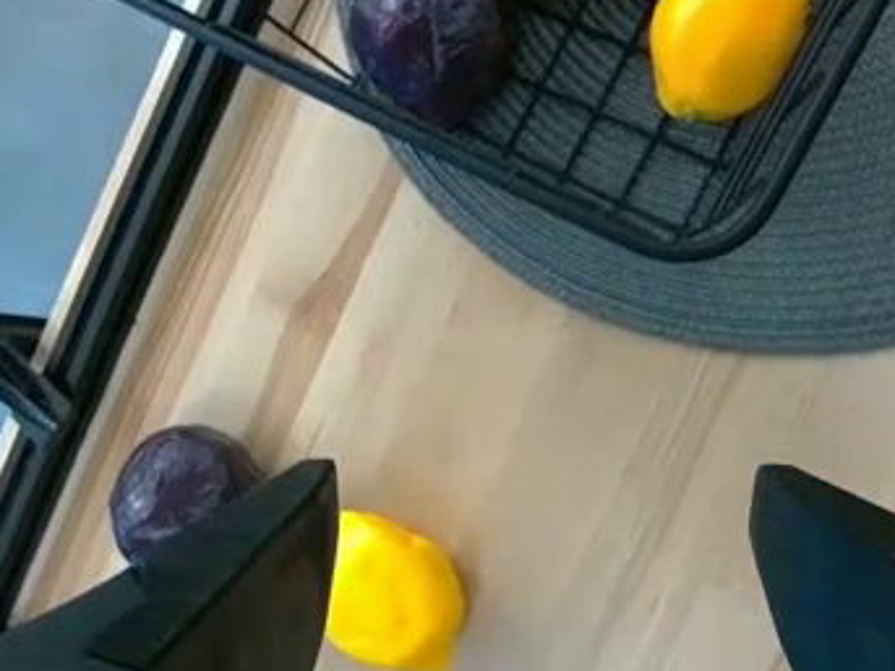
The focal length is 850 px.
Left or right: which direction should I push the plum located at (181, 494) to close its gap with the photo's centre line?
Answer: right
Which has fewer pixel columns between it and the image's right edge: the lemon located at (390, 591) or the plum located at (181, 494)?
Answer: the lemon
